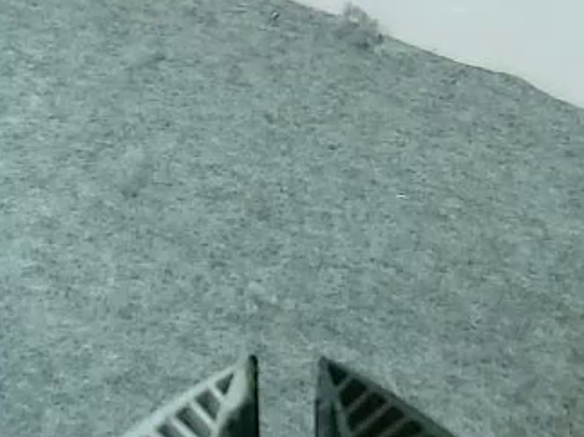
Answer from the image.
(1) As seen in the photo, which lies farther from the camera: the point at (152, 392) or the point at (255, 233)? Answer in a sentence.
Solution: Between the point at (255, 233) and the point at (152, 392), the one that lies farther from the camera is the point at (255, 233).
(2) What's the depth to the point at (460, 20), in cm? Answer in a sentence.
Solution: The point at (460, 20) sits 54 centimeters from the camera.
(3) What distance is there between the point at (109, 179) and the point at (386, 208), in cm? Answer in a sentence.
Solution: The distance of the point at (109, 179) from the point at (386, 208) is about 14 centimeters.
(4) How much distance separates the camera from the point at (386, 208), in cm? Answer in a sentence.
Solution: The z-distance from the camera to the point at (386, 208) is 41 centimeters.
